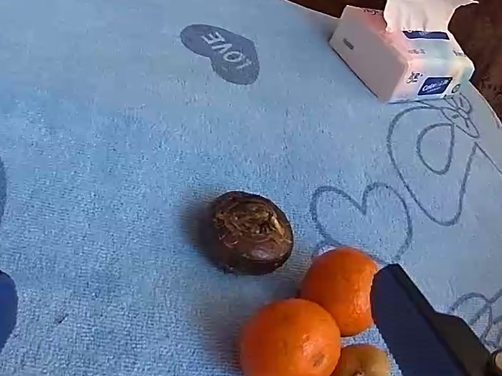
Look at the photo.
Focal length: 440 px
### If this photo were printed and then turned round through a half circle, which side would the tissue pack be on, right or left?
Left.

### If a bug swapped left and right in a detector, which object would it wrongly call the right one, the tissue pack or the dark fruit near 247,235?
The dark fruit.

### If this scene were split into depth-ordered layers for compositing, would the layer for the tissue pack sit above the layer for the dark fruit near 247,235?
No.

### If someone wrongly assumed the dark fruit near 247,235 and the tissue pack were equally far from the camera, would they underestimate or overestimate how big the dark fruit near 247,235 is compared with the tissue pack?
Overestimate.

